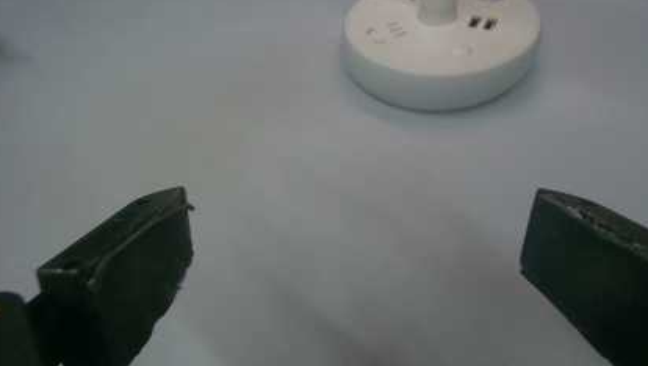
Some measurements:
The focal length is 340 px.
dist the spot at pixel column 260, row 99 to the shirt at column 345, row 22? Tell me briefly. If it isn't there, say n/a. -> n/a
Give the pixel coordinates of the round button. If it isn't there, say n/a. -> column 460, row 49
Along the viewing direction, how far away is the spot at pixel column 428, row 72? Tell me briefly. -> 0.180 m from the camera.
